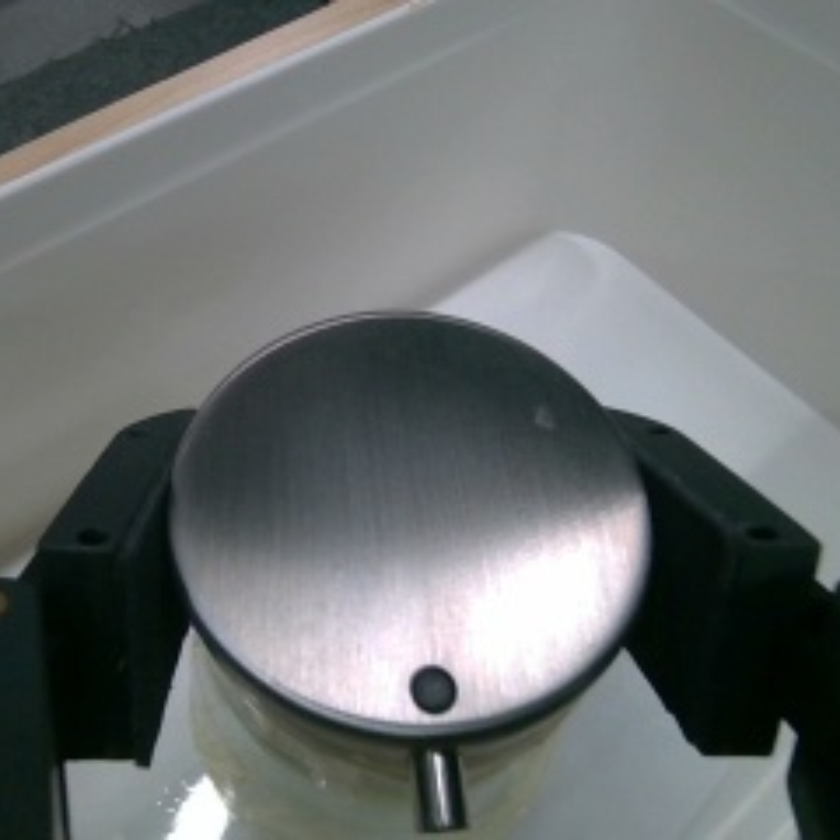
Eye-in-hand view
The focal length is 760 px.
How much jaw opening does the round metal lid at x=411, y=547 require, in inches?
Around 1.9in.
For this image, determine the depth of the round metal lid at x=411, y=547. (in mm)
Around 74mm.
